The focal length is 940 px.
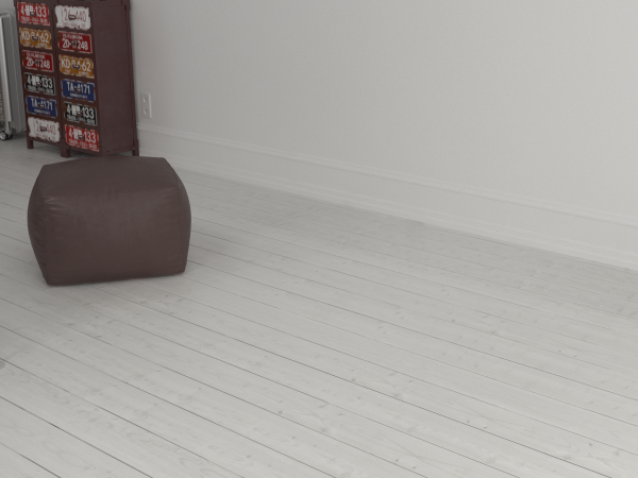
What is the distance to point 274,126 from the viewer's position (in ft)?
16.0

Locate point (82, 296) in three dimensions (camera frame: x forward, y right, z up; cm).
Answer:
(351, -88, -21)

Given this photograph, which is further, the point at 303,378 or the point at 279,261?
the point at 279,261

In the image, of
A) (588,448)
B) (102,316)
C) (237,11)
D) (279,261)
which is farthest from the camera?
(237,11)

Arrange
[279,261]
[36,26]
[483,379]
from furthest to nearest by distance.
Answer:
[36,26] > [279,261] > [483,379]

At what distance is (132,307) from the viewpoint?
11.2 feet

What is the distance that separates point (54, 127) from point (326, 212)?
2.03m

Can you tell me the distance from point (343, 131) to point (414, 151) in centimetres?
42

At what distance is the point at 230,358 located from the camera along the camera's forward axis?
3.00 m

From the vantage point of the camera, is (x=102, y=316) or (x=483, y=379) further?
(x=102, y=316)

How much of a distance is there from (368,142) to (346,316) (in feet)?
4.54

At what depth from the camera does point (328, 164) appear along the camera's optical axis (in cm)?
468

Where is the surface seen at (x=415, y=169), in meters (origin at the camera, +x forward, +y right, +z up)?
(4.36, 0.45, 0.32)

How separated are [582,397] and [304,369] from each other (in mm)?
831

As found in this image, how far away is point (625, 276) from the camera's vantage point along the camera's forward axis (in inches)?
145

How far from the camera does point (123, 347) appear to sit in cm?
308

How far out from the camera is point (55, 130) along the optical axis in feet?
18.5

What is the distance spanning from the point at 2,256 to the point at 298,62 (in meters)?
1.70

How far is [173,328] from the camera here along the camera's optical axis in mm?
3227

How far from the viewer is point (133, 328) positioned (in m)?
3.23

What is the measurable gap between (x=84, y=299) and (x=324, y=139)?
5.38ft

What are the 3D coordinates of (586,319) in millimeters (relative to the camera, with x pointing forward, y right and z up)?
(3289, 933, -280)

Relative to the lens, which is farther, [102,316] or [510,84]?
[510,84]
